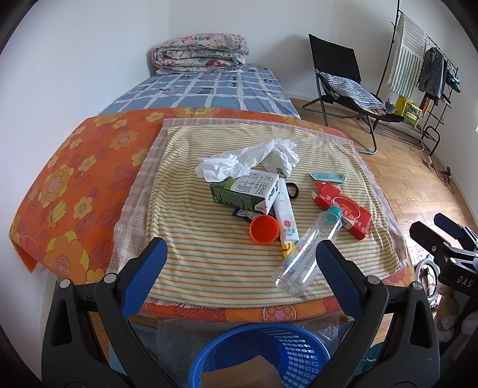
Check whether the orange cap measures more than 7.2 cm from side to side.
No

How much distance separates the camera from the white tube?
Approx. 32.0 cm

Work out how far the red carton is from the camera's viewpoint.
Approx. 31.8 cm

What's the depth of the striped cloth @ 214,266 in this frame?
Approx. 26.1 cm

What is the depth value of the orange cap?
Approx. 28.5 cm

